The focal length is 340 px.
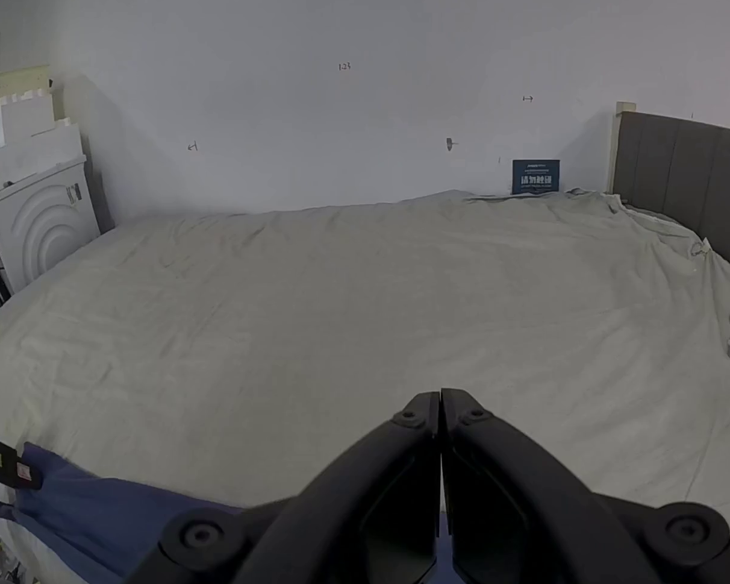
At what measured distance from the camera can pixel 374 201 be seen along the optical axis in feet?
3.916

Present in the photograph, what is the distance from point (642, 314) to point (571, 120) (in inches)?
33.88

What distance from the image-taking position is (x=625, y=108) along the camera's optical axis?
776 mm

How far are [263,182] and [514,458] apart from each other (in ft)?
4.276

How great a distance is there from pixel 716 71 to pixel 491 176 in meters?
1.136

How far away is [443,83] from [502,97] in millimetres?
206

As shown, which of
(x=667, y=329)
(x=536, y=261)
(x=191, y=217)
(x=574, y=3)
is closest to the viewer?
(x=667, y=329)

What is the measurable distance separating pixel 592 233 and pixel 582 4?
0.850 meters

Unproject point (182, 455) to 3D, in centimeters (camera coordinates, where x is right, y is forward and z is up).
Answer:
(-23.3, 36.7, -20.3)

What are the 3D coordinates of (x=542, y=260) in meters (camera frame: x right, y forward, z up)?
(0.350, 0.611, 0.057)

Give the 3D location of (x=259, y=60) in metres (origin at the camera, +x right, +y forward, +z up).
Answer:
(-0.414, 0.992, 0.774)

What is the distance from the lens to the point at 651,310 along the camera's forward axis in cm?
41.4

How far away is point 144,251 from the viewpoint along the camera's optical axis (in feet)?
3.160

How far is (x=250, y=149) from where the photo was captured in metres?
1.165

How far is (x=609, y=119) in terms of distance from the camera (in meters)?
0.884

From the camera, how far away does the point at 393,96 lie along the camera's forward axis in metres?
0.998

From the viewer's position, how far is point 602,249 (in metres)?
0.596

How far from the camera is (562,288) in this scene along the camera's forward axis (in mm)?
523

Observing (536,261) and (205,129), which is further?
(205,129)

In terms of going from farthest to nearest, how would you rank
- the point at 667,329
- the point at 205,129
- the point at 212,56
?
the point at 205,129
the point at 212,56
the point at 667,329

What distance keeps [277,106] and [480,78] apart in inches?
27.68

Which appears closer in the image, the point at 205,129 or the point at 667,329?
the point at 667,329

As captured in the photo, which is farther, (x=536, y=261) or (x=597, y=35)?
(x=597, y=35)
